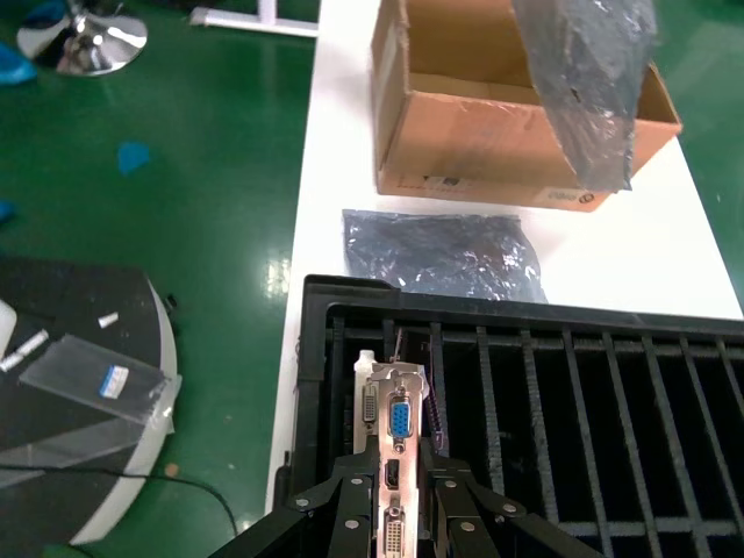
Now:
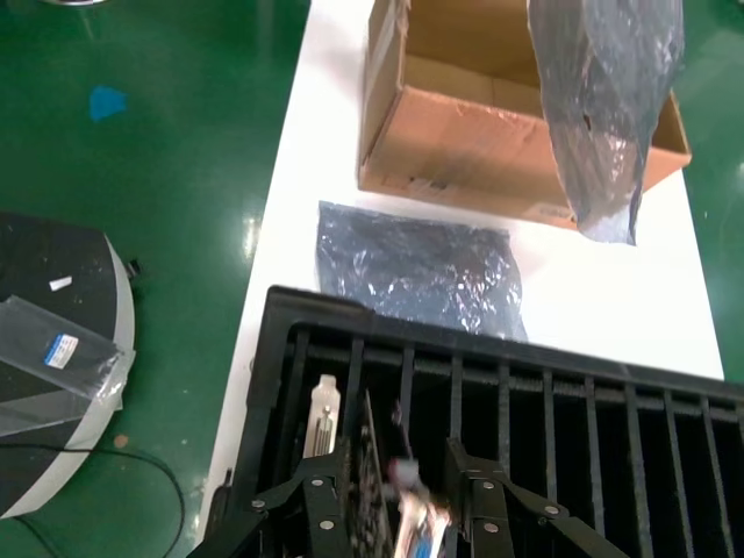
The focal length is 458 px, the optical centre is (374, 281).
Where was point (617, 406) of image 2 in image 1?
[638, 356]
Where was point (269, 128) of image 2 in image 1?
[283, 162]
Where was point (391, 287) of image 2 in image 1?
[418, 277]
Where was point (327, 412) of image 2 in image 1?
[370, 379]
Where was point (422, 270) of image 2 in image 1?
[444, 259]
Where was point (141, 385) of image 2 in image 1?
[186, 415]
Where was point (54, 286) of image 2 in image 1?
[102, 323]
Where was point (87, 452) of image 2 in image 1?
[144, 478]
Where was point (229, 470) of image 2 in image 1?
[287, 451]
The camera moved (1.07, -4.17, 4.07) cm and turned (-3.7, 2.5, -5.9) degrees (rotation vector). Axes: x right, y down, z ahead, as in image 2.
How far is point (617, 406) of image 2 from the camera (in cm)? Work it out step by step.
In image 1: (638, 356)
Lens distortion: small
Corrected for the turn = (638, 356) rotated by (3.7, -2.5, 5.9) degrees = (602, 349)
Parallax in y = 349 − 406 = -57 px
Pixels from centre = 349 − 281 = 68 px
Depth = (focal length × move down − pixels from centre × move ahead) / parallax = (458 × (-4.17) − 68 × 4.07) / (-57) = (-1909.86 − 276.76) / (-57) = -2186.62 / (-57) = 38.4 cm
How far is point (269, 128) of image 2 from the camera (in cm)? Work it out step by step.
In image 1: (283, 162)
Lens distortion: small
Corrected for the turn = (283, 162) rotated by (3.7, -2.5, 5.9) degrees = (275, 119)
Parallax in y = 119 − 128 = -9 px, too small to triangulate
Estimated depth ≈ 136.9 cm
